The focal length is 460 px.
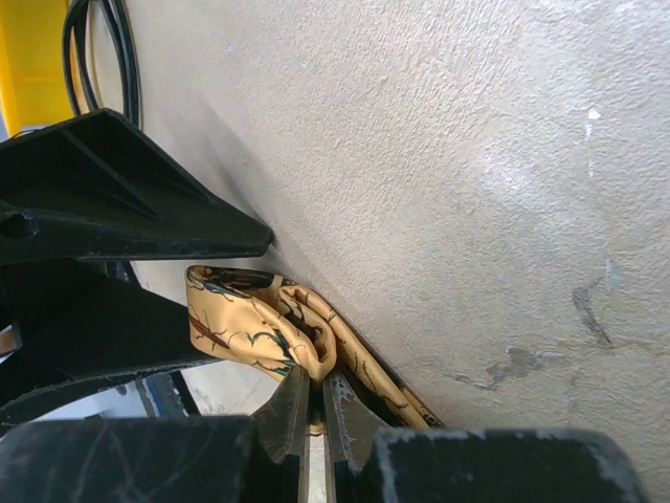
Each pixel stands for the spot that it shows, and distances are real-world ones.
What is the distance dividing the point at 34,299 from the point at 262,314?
0.341 feet

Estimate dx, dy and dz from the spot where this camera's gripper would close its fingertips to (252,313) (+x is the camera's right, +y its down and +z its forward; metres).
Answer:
(-0.021, -0.018, 0.002)

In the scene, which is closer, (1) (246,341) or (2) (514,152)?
(2) (514,152)

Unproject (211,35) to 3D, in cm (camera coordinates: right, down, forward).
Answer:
(-5.0, -8.8, 18.4)

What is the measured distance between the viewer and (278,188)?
166 mm

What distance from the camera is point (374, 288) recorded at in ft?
0.440

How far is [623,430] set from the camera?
0.276ft

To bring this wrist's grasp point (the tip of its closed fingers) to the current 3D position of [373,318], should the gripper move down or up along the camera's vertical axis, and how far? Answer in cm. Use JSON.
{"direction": "up", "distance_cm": 1.8}

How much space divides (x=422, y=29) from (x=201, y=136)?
0.137 metres

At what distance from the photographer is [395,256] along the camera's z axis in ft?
0.408

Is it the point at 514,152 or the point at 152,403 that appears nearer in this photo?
the point at 514,152

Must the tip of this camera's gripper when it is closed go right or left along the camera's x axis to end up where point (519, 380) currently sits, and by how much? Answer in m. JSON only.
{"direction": "right", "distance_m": 0.046}

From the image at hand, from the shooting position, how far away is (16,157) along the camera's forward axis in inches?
5.53

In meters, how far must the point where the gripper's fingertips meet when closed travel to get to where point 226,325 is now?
0.035

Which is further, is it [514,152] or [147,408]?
[147,408]

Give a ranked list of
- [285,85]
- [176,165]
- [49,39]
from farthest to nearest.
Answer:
[49,39] > [176,165] > [285,85]

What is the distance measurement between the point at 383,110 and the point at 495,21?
0.115 ft

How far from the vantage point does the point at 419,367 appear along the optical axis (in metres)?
0.125

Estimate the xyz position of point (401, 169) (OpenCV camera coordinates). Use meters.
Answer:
(0.017, -0.021, 0.116)

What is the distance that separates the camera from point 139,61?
26.4cm

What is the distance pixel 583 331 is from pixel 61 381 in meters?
0.178

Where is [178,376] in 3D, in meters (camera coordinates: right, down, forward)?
(-0.119, 0.095, 0.340)

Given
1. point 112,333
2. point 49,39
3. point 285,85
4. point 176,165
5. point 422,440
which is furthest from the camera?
point 49,39

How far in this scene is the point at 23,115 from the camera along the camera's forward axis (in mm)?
412

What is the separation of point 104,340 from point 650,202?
0.194 metres

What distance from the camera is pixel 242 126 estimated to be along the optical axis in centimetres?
17.9
